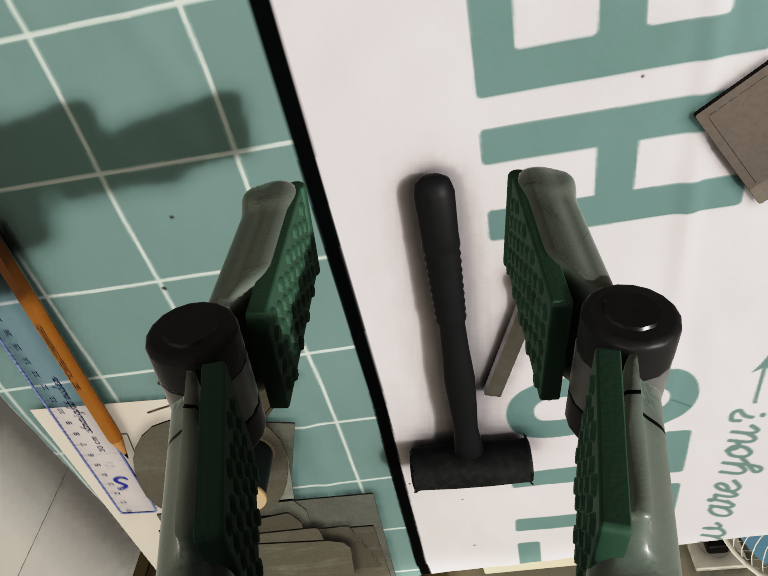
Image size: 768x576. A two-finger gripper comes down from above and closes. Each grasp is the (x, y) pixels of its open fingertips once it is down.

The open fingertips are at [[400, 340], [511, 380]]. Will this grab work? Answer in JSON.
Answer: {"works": true}

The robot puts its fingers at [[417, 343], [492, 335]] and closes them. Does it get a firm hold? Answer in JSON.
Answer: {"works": true}

